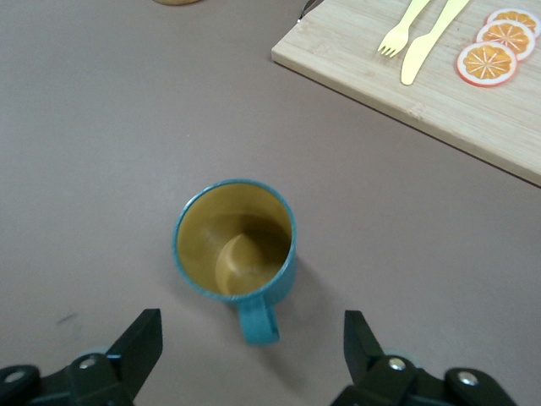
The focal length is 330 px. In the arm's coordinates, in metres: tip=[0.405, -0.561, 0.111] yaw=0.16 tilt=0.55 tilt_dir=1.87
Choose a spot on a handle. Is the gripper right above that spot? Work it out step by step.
Handle: pixel (256, 315)
Going straight down, the gripper lands at: (263, 337)
Offset right in the picture ≈ -0.003 m
Offset up in the picture ≈ 0.013 m
Picture right, in the arm's axes = (cos(yaw), sin(yaw)) = (cos(0.16), sin(0.16)) = (0.987, 0.159)
Picture up, in the arm's axes = (-sin(yaw), cos(yaw)) = (-0.159, 0.987)
Move = offset right × picture right + offset up × picture up = -0.003 × (0.987, 0.159) + 0.013 × (-0.159, 0.987) = (-0.005, 0.012) m
Goal = tip + move = (0.405, -0.561) + (-0.005, 0.012) = (0.400, -0.549) m
Distance to move = √((-0.005)² + 0.012²) = 0.013 m
Lined up (within 0.02 m)? 0.013 < 0.02, so yes
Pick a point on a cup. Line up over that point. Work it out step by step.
Cup: pixel (235, 230)
Going straight down, the gripper lands at: (263, 337)
Offset right in the picture ≈ -0.033 m
Offset up in the picture ≈ 0.097 m
Picture right, in the arm's axes = (cos(yaw), sin(yaw)) = (cos(0.16), sin(0.16)) = (0.987, 0.159)
Picture up, in the arm's axes = (-sin(yaw), cos(yaw)) = (-0.159, 0.987)
Move = offset right × picture right + offset up × picture up = -0.033 × (0.987, 0.159) + 0.097 × (-0.159, 0.987) = (-0.048, 0.090) m
Goal = tip + move = (0.405, -0.561) + (-0.048, 0.090) = (0.357, -0.471) m
Distance to move = √((-0.048)² + 0.090²) = 0.102 m
Lined up to begin with (within 0.02 m)? 0.102 ≥ 0.02, so no
